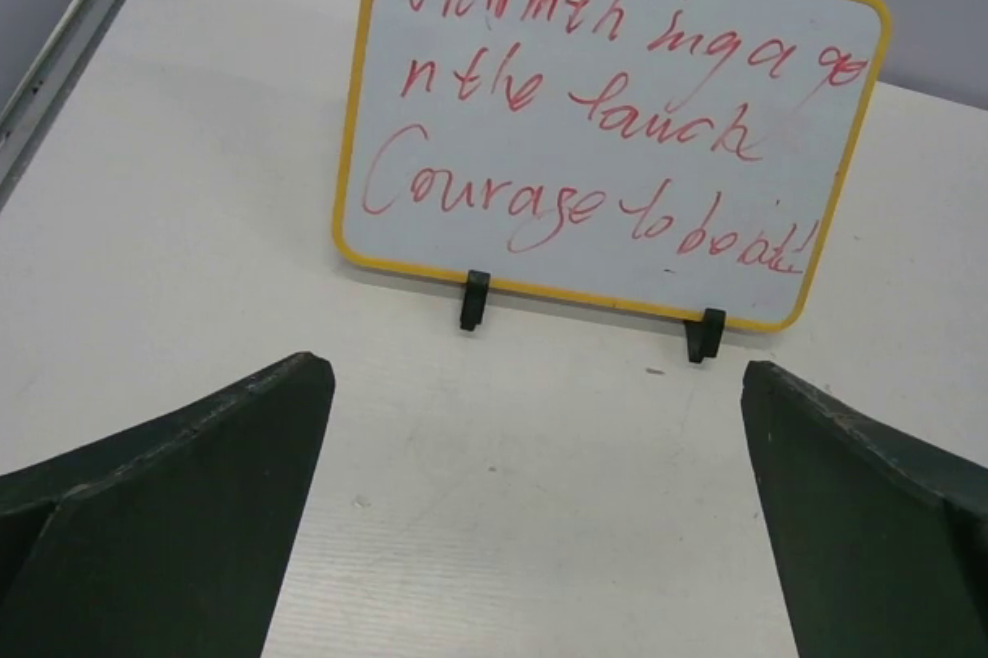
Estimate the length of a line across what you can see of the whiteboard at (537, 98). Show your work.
Physical size ≈ 29.7 cm
Edges: (352, 68), (851, 150)
Apparent size = √((851 - 352)² + (150 - 68)²) = 506 px
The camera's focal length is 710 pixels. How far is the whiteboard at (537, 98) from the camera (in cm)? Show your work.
Depth = focal length × physical size / apparent size = 710 × 29.7 / 506 = 41.7 cm
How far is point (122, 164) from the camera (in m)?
0.427
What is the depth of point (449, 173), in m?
0.403
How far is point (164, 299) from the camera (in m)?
0.392
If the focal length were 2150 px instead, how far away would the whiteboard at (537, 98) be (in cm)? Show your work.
Depth = focal length × physical size / apparent size = 2150 × 29.7 / 506 = 126.2 cm
